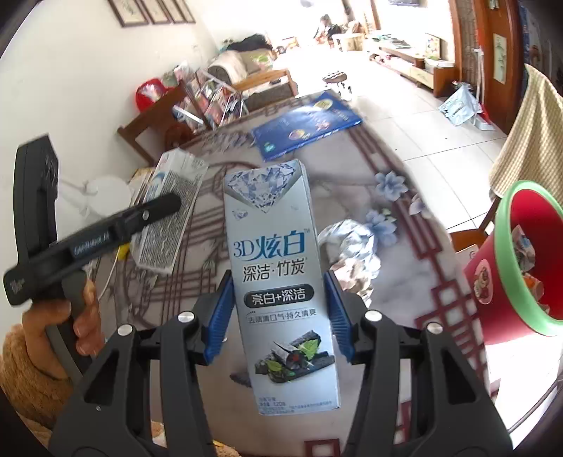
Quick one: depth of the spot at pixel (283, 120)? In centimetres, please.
55.3 cm.
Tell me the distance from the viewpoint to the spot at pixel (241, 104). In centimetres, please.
167.7 cm.
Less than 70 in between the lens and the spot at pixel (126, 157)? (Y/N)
Y.
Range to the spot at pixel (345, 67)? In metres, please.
2.738 m.
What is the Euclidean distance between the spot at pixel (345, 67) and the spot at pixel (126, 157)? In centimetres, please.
341.7 cm.
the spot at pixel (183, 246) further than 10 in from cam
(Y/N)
Y.
